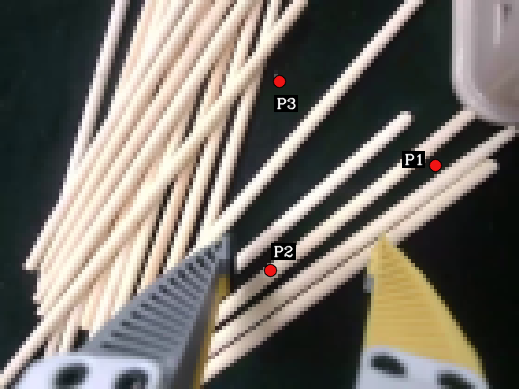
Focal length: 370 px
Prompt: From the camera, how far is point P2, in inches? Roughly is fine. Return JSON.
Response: {"value_in": 6}

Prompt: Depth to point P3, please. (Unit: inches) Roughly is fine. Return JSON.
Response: {"value_in": 6}

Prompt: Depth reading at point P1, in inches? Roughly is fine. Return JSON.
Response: {"value_in": 5}

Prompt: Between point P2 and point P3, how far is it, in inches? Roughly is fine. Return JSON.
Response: {"value_in": 3}

